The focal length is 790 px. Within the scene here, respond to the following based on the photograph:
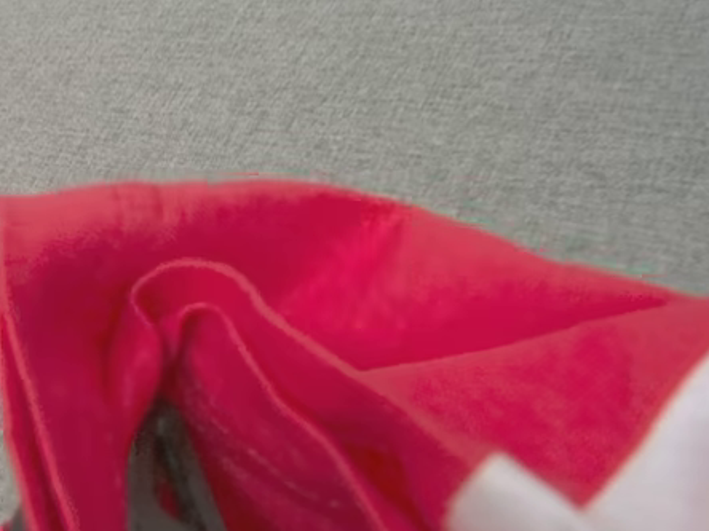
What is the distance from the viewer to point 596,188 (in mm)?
195

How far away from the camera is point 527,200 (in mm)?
197

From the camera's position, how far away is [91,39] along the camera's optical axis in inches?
10.67

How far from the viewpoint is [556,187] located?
19.7cm

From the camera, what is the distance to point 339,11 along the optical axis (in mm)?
248

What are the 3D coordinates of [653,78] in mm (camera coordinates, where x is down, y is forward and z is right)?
(-43, 209, 65)

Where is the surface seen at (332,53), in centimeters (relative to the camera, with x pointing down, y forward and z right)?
(-6.2, 23.9, -0.7)

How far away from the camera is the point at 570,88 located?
0.212 metres

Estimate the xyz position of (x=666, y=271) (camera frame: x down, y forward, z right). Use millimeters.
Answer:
(2, 181, 59)

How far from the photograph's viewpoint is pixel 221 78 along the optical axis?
0.802ft

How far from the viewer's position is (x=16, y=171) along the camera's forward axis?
24.3 cm

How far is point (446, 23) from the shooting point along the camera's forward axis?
23.5 centimetres

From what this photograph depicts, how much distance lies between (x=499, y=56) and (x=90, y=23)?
0.144 meters
